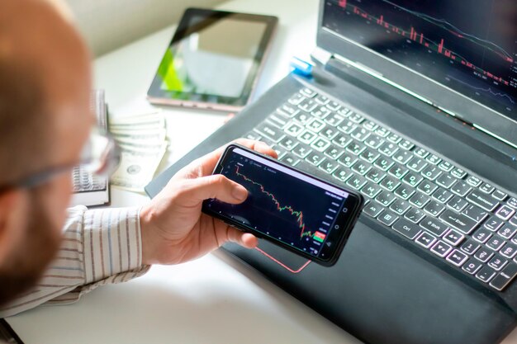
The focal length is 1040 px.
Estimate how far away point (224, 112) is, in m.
1.267
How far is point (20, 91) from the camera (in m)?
0.731
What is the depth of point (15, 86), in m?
0.729
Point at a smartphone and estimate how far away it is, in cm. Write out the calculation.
Position in the image: (286, 205)
Edges: (214, 172), (349, 233)
Apparent size = sqrt((349 - 214)**2 + (233 - 172)**2) = 148 px
Physical size ~ 15.0 cm
Depth = focal length * physical size / apparent size = 1040 * 15.0 / 148 = 105.4 cm
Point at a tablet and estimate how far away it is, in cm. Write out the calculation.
Position in the image: (213, 59)
Edges: (152, 102), (274, 16)
Apparent size = sqrt((274 - 152)**2 + (102 - 16)**2) = 149 px
Physical size ~ 19.0 cm
Depth = focal length * physical size / apparent size = 1040 * 19.0 / 149 = 132.6 cm
